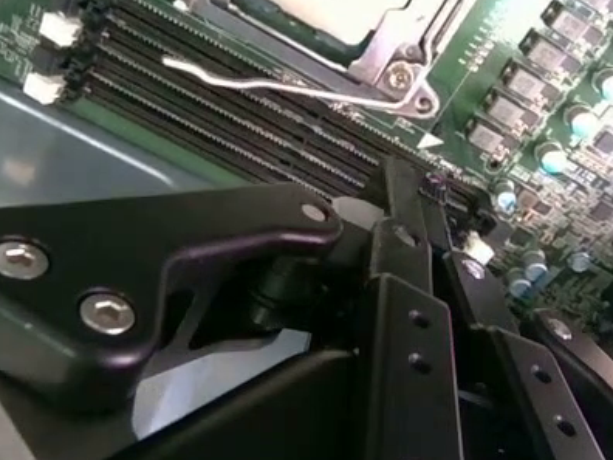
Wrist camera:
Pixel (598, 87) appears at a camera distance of 0.178 m.
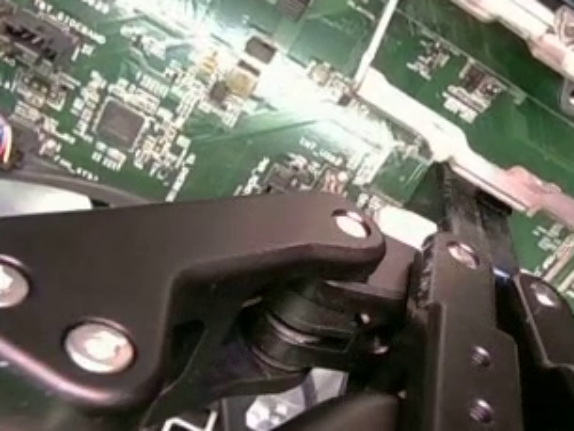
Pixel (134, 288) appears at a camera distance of 0.081 m.
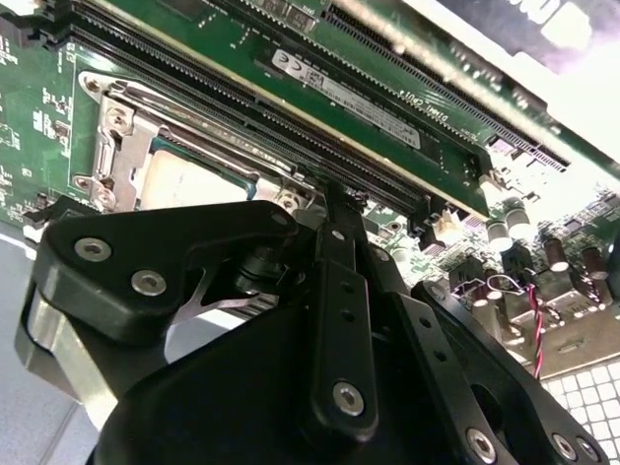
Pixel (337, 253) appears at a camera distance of 0.110 m.
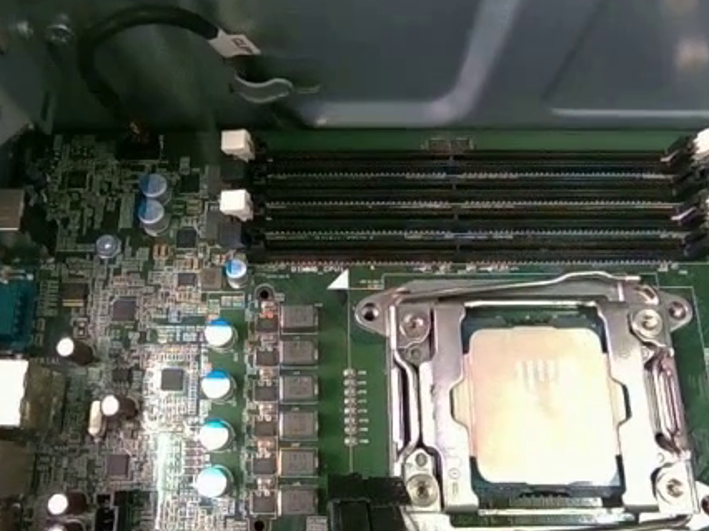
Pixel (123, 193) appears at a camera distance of 0.210 m.
